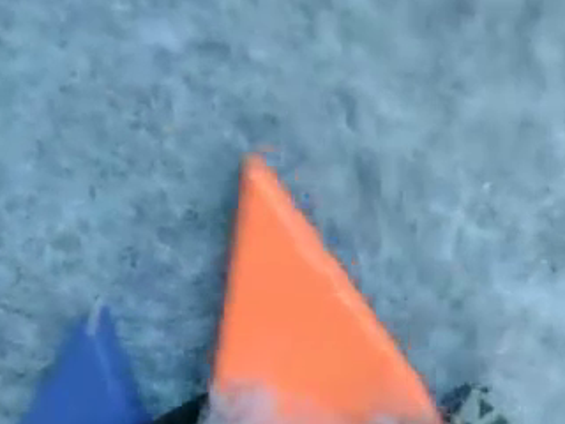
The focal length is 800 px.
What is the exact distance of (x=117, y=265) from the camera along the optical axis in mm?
113

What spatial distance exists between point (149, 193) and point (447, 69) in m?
0.043

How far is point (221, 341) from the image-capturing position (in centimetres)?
11.2

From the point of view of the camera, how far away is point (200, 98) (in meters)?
0.106

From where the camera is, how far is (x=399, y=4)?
102 millimetres

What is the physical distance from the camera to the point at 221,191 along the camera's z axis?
11.0 centimetres

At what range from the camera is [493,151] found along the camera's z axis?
108mm

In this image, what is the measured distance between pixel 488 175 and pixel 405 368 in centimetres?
2.9

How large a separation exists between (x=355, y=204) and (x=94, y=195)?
0.118 ft

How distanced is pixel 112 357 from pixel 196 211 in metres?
0.025

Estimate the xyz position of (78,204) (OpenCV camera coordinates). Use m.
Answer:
(-0.028, -0.001, 0.110)

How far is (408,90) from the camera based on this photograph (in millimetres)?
106

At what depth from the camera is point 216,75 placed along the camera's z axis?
10.5 centimetres

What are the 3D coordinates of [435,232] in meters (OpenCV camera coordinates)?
(0.021, 0.003, 0.112)

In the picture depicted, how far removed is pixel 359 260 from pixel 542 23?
1.50 inches

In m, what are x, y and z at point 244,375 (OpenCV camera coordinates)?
(-0.005, 0.023, 0.111)

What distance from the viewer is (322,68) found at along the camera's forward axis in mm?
105

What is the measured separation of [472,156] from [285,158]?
0.025 m
